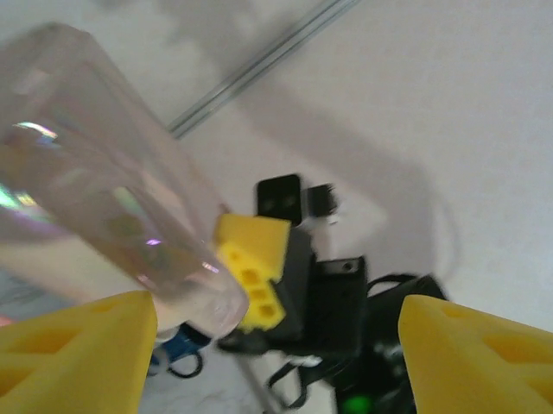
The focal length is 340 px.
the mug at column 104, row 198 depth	4.0 inches.
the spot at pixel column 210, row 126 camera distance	31.7 inches.
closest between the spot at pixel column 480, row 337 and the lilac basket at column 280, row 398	Lilac basket not found.
